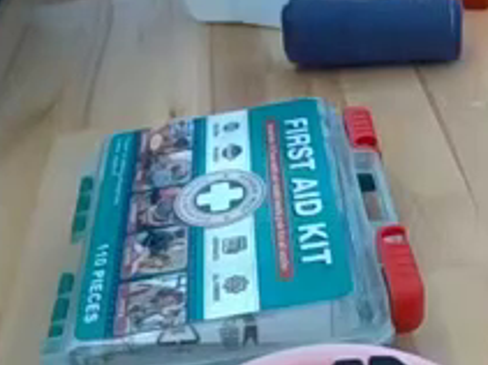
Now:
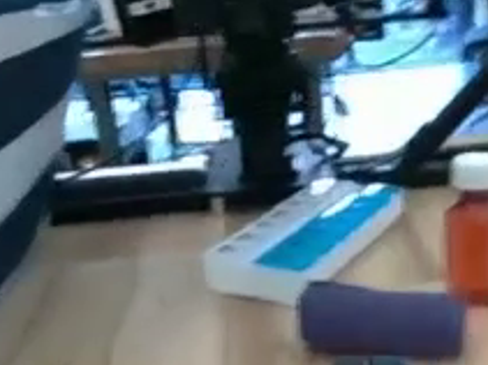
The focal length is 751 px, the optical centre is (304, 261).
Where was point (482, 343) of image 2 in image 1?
[479, 46]
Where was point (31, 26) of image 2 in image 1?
out of view
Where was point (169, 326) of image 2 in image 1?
[151, 59]
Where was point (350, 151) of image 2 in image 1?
out of view
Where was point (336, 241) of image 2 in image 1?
out of view
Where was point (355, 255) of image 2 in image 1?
out of view
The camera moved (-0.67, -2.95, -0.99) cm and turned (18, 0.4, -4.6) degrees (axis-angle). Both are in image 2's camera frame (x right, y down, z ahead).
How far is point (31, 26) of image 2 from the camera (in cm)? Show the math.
Match in image 1: out of view, so can't triangulate
Depth by eye ≈ 44.7 cm
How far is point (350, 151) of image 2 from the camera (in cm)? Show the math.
Match in image 1: out of view, so can't triangulate
Depth by eye ≈ 84.7 cm
